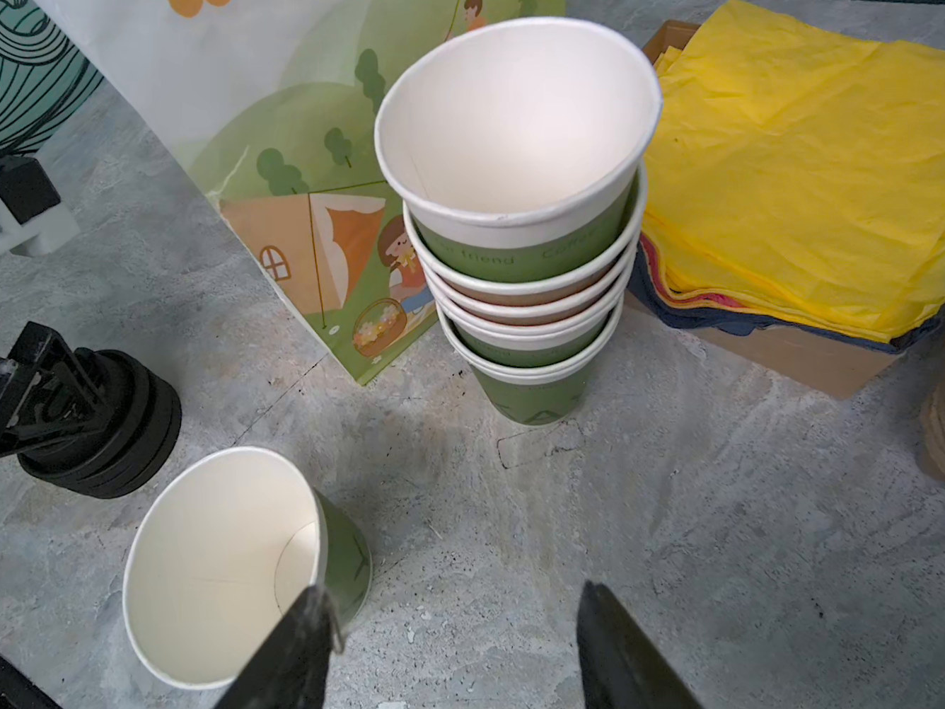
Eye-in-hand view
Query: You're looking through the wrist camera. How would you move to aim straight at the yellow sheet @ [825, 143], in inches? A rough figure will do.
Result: right 10 in, up 2 in
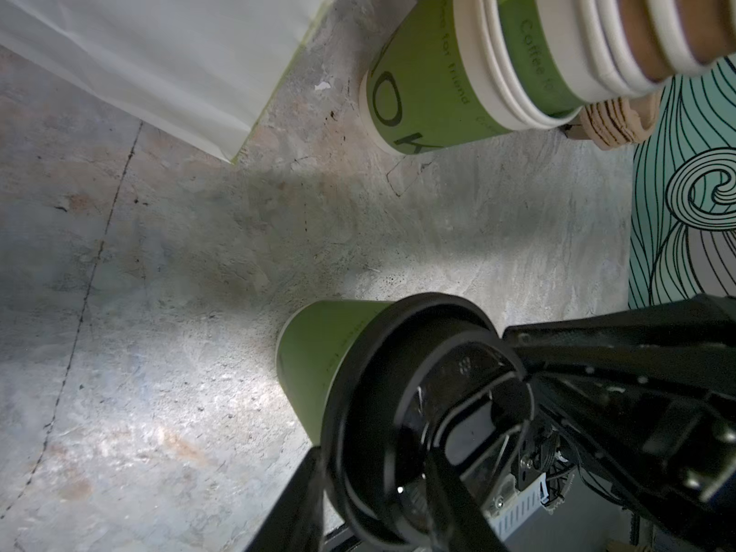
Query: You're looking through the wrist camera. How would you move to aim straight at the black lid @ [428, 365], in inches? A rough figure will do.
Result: right 1 in, up 1 in
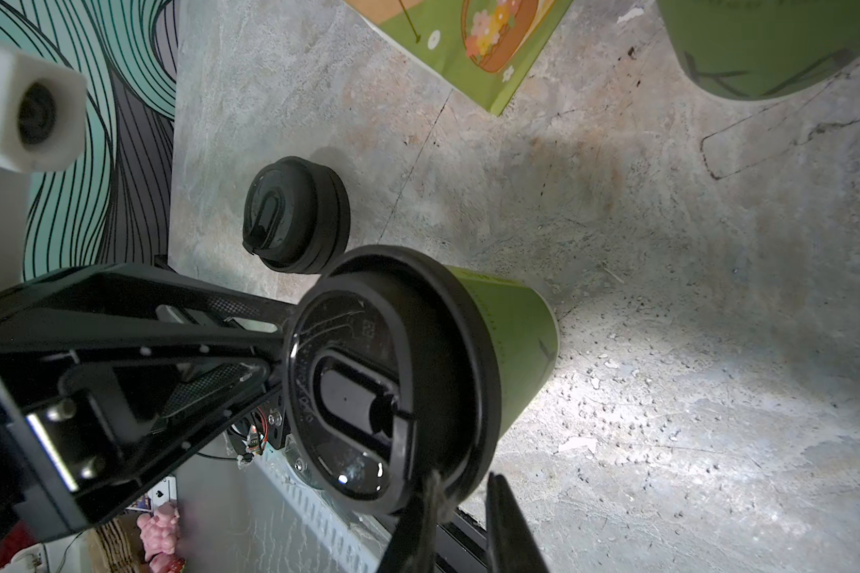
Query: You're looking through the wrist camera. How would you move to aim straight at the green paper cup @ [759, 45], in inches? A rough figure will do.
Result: right 3 in, up 4 in
